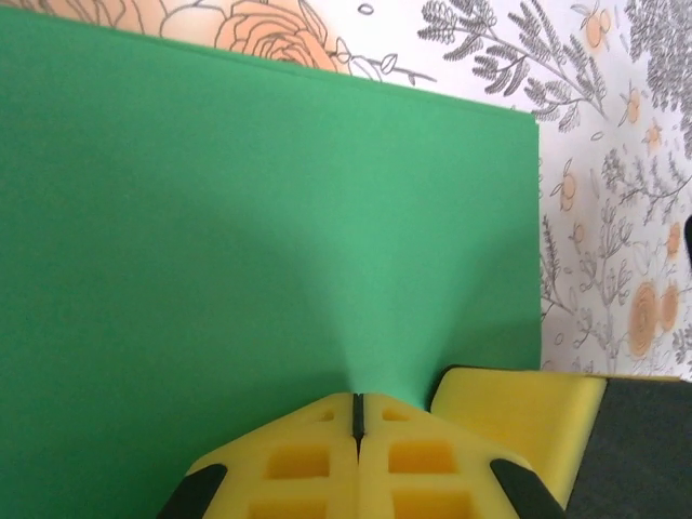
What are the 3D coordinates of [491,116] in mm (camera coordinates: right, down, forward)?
(41, -42, 123)

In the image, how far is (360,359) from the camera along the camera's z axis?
0.097 m

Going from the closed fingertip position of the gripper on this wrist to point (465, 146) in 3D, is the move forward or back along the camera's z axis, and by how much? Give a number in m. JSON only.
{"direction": "forward", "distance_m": 0.022}

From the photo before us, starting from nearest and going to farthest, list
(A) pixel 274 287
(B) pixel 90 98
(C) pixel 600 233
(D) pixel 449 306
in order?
(B) pixel 90 98 → (A) pixel 274 287 → (D) pixel 449 306 → (C) pixel 600 233

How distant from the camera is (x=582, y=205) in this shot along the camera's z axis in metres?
0.163

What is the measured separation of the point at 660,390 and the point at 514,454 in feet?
0.144

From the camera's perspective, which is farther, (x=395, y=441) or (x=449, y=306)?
(x=449, y=306)

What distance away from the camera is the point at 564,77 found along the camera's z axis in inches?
5.81

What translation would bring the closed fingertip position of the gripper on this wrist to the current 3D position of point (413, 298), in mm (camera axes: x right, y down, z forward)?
(14, -24, 13)

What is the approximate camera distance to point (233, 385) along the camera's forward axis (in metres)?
0.079

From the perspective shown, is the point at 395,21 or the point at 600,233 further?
the point at 600,233

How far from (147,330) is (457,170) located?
0.086 metres

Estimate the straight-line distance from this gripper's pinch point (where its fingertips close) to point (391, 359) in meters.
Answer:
0.016

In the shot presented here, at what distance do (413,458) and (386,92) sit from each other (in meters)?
0.078

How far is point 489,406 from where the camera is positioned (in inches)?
3.94

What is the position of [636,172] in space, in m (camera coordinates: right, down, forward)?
(0.133, -0.041, 0.193)

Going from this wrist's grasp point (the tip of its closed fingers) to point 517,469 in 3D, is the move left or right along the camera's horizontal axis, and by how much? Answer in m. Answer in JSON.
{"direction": "right", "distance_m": 0.022}

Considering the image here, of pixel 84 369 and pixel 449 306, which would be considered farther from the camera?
pixel 449 306

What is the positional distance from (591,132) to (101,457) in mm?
184

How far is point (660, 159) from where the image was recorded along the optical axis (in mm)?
211

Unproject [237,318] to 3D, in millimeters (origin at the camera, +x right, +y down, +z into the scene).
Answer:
(-21, 11, 79)

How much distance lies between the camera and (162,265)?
0.070 meters

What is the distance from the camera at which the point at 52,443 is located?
6.3cm

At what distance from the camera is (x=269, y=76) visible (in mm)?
80

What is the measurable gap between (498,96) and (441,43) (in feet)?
0.091

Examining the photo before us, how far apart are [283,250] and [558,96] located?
0.392 ft

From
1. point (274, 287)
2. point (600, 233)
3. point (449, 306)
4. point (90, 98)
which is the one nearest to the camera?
point (90, 98)
